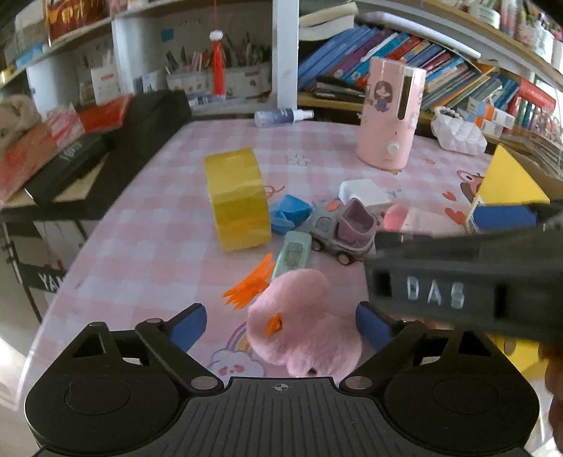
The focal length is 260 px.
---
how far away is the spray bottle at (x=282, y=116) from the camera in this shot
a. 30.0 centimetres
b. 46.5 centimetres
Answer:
b
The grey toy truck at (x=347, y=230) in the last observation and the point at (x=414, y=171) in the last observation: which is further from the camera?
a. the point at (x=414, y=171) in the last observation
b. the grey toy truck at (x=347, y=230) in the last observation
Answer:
a
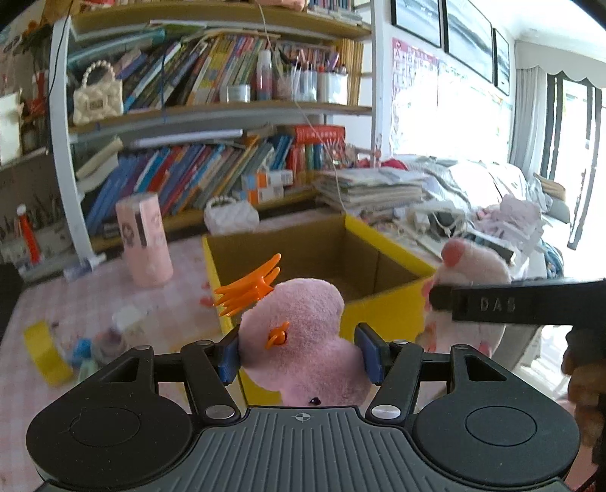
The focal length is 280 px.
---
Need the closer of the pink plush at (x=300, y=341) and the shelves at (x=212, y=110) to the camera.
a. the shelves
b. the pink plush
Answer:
b
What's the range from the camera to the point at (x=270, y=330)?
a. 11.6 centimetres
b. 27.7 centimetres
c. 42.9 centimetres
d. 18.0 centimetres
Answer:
a
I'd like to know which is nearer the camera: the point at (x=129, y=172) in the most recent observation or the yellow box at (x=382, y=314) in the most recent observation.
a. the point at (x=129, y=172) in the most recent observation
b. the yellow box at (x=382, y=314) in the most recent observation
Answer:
b
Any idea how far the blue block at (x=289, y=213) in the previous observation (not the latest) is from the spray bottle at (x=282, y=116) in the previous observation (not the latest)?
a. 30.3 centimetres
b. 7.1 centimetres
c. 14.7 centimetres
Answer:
a
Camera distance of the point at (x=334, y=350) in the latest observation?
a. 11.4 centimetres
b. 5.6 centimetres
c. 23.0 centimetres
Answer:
a
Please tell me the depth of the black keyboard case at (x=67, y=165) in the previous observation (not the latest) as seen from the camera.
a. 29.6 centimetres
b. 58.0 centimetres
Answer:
a
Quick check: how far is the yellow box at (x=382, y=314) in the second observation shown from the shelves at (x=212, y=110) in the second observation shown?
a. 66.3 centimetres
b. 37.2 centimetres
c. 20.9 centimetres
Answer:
a
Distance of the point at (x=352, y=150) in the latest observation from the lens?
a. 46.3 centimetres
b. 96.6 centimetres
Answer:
b
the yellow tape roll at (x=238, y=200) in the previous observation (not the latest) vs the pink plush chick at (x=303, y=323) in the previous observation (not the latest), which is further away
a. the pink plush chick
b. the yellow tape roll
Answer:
b
